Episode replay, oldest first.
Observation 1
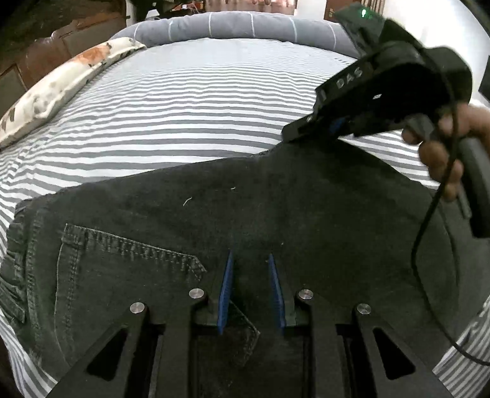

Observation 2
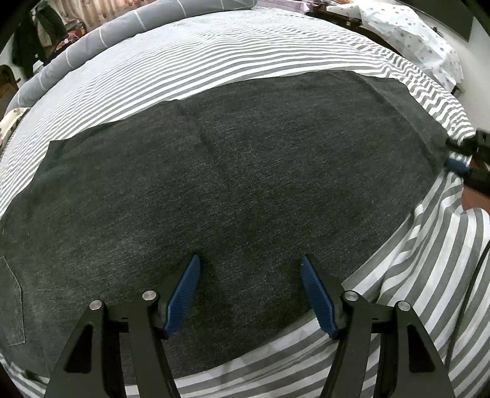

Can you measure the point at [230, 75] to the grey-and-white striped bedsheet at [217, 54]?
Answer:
3.7 in
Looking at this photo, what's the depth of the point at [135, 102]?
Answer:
7.5 in
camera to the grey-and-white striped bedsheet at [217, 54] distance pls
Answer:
9.7 in
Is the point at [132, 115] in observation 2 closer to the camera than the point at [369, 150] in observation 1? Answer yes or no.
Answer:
Yes
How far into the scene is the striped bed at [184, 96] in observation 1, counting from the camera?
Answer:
10.0 in
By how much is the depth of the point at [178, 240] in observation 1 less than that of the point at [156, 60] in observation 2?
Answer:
5.5 in
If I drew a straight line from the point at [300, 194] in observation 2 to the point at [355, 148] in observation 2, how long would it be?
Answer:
2.8 in
